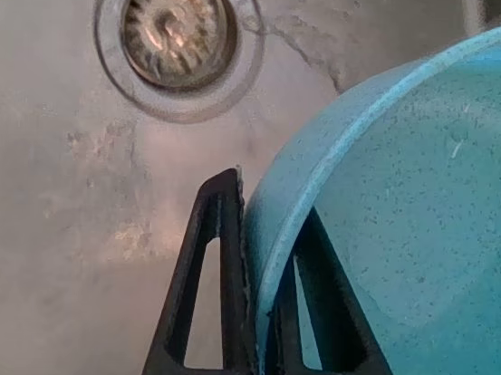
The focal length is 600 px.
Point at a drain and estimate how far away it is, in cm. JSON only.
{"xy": [177, 13], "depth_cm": 41.8}
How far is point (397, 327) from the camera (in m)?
0.162
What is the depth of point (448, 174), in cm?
15.2
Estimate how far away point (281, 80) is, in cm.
44.7
